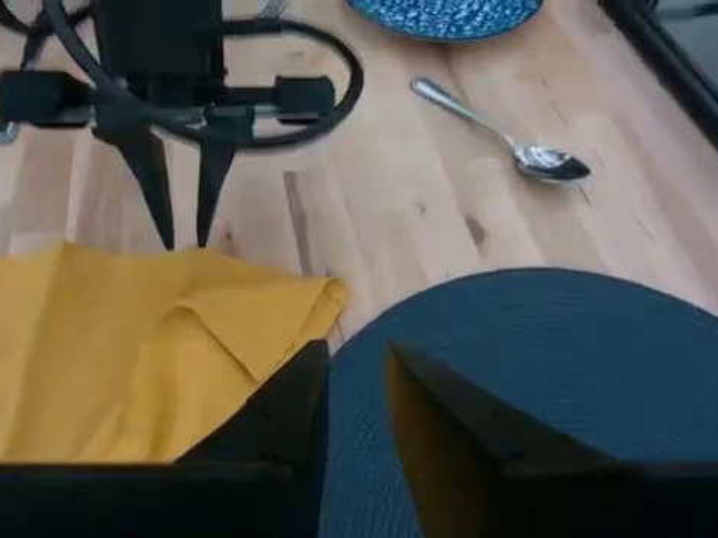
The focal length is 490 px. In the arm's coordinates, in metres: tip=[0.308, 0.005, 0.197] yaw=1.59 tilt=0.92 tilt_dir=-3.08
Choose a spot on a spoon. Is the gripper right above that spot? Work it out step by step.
Spoon: at (542, 163)
Where the gripper would land: (346, 489)
Error right in the picture ≈ 0.166 m
Error up in the picture ≈ 0.239 m
Picture right, in the arm's axes = (cos(yaw), sin(yaw)) = (cos(1.59), sin(1.59)) = (-0.019, 1.000)
Picture up, in the arm's axes = (-sin(yaw), cos(yaw)) = (-1.000, -0.019)
Move = error right · picture right + error up · picture up = 0.166 · (-0.019, 1.000) + 0.239 · (-1.000, -0.019) = (-0.242, 0.161) m
Goal = tip + move = (0.308, 0.005) + (-0.242, 0.161) = (0.066, 0.166) m
Length of the move = √((-0.242)² + 0.161²) = 0.291 m
Lined up (within 0.02 m)? 0.291 ≥ 0.02, so no
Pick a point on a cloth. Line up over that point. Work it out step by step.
Cloth: at (83, 354)
Where the gripper would land: (346, 489)
Error right in the picture ≈ -0.172 m
Error up in the picture ≈ 0.083 m
Picture right, in the arm's axes = (cos(yaw), sin(yaw)) = (cos(1.59), sin(1.59)) = (-0.019, 1.000)
Picture up, in the arm's axes = (-sin(yaw), cos(yaw)) = (-1.000, -0.019)
Move = error right · picture right + error up · picture up = -0.172 · (-0.019, 1.000) + 0.083 · (-1.000, -0.019) = (-0.080, -0.174) m
Goal = tip + move = (0.308, 0.005) + (-0.080, -0.174) = (0.228, -0.169) m
Length of the move = √((-0.080)² + (-0.174)²) = 0.192 m
Lined up before moving (within 0.02 m)? 0.192 ≥ 0.02, so no
